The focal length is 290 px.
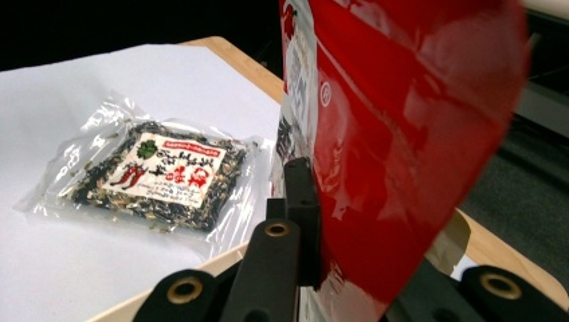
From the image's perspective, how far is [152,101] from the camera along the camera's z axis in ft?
1.591

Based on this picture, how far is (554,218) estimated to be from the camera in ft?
4.112

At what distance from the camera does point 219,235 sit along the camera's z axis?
31.3 cm

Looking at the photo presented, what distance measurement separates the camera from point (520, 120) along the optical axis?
170.2 cm

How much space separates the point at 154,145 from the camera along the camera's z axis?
0.387 m

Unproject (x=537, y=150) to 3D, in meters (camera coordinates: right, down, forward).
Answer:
(1.380, -0.055, 1.577)

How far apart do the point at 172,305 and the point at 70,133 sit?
0.462m

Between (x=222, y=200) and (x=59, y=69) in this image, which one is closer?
(x=222, y=200)

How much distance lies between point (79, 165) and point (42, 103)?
19.0 centimetres

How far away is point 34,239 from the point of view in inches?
11.79

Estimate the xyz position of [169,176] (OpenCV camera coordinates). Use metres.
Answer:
(-0.138, 0.018, 0.351)

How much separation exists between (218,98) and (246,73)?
0.430 ft

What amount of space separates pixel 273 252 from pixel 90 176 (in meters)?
0.364

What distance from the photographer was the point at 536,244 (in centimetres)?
115.5

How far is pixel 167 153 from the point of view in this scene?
0.377 meters

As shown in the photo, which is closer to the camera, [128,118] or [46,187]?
[46,187]

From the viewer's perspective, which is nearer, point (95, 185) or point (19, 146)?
point (95, 185)

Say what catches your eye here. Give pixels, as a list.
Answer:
- red bag [401, 134]
